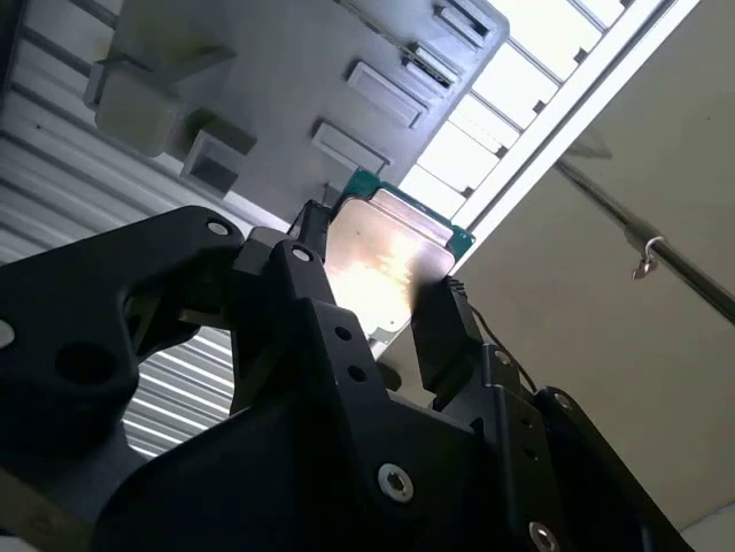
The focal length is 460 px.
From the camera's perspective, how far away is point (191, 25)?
0.295 meters

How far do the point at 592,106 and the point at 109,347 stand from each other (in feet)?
1.165

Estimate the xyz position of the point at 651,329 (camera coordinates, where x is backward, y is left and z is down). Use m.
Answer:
(-1.466, -0.928, 0.176)

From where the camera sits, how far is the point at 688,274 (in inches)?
16.96

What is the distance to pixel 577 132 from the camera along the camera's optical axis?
0.338m

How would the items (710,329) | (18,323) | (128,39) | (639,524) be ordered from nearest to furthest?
(18,323), (639,524), (128,39), (710,329)

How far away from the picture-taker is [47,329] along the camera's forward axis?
2.43 inches

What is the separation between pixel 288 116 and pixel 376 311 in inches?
8.64

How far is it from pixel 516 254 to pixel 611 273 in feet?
0.998

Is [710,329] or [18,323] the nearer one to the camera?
[18,323]

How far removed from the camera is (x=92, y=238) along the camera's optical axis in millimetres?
82

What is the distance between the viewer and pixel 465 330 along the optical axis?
12.8 cm

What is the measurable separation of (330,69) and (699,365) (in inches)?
69.70

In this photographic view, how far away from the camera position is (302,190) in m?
0.356

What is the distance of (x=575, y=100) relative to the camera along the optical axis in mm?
327

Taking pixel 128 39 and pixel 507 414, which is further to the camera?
pixel 128 39

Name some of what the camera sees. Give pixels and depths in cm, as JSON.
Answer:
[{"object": "grey plastic tray", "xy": [287, 79], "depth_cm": 31.2}, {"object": "cpu", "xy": [389, 247], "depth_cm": 14.2}]

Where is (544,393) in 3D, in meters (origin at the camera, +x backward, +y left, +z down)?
(-0.113, -0.044, 0.030)
